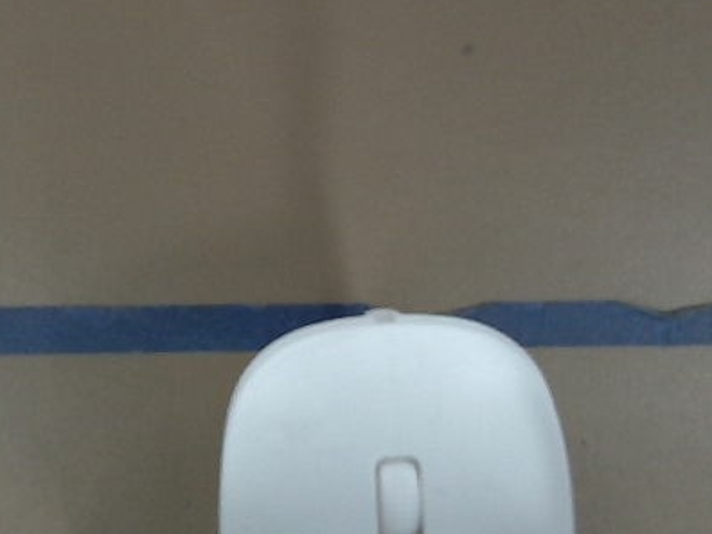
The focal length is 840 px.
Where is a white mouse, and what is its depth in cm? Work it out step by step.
Pixel: (396, 520)
Edge pixels: (220, 521), (572, 521)
Size in pixels = 572 - 220 = 352 px
Physical size: about 5.7 cm
Distance from the camera = focal length * physical size / size in pixels = 840 * 5.7 / 352 = 13.6 cm
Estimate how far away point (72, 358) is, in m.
0.172
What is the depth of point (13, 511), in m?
0.178
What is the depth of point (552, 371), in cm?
18.2
